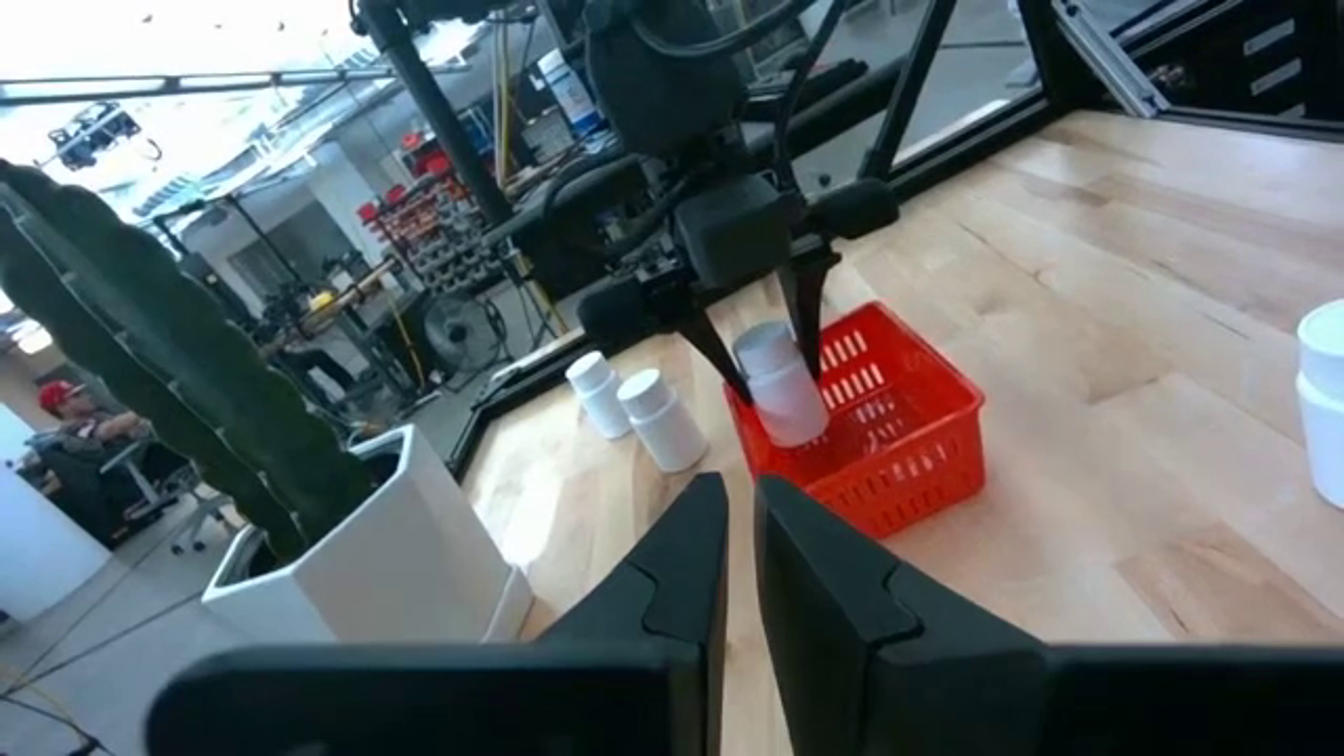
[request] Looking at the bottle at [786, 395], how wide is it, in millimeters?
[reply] 37
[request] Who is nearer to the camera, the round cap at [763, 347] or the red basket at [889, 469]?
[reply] red basket
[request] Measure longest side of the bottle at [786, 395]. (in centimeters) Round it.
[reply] 8
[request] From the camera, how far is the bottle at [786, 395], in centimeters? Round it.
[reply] 41
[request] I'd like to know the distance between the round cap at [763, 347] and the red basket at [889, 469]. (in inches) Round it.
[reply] 5
